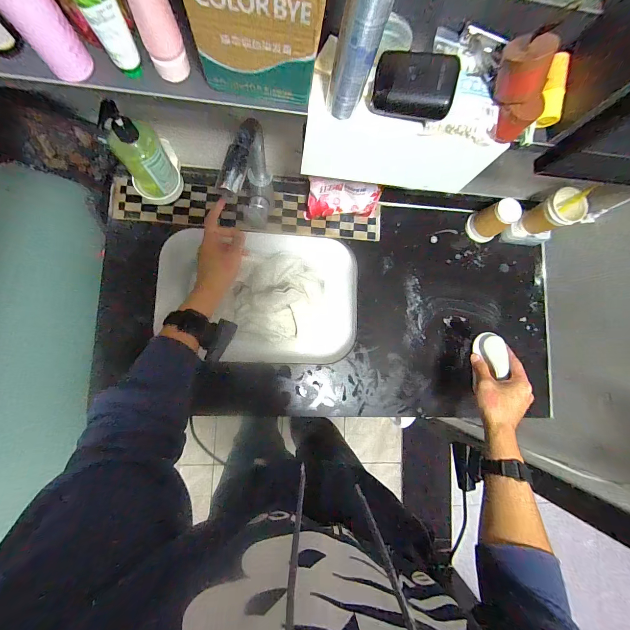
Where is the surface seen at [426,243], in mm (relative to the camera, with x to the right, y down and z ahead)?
(271, -173, 708)

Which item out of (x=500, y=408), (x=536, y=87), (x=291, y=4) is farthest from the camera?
(x=500, y=408)

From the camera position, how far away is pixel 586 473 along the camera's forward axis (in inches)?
22.90

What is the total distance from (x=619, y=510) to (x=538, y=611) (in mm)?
390

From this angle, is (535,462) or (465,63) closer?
(465,63)

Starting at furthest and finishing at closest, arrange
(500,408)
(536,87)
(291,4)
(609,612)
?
1. (609,612)
2. (500,408)
3. (536,87)
4. (291,4)

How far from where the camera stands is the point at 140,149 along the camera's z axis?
465 millimetres

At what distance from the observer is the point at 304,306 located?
713mm

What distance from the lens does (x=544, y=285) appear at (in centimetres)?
73.6

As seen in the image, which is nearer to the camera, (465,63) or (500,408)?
(465,63)

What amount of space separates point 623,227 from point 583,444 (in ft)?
1.470

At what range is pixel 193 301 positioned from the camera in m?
0.466

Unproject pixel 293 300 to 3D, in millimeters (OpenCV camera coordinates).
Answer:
(-50, -33, 671)

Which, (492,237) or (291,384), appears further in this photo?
(492,237)

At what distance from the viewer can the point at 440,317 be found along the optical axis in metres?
0.685

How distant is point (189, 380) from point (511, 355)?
1.804 feet

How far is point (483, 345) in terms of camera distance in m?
0.553

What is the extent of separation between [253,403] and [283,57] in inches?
21.02

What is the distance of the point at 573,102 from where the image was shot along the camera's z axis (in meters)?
0.317

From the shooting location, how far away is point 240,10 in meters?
0.218

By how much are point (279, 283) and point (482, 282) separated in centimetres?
49.6

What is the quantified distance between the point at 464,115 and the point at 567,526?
0.837 metres

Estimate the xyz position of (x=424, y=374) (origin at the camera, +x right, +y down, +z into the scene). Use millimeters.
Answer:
(252, 135, 667)
